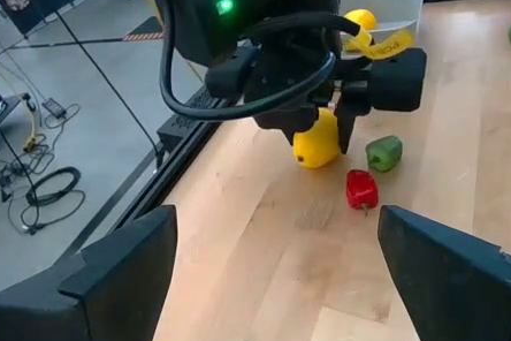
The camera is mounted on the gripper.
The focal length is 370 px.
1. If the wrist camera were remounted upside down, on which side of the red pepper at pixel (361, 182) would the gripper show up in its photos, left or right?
Right
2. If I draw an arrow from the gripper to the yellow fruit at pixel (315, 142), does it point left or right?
Right
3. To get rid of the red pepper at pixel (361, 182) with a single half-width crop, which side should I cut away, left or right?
Right
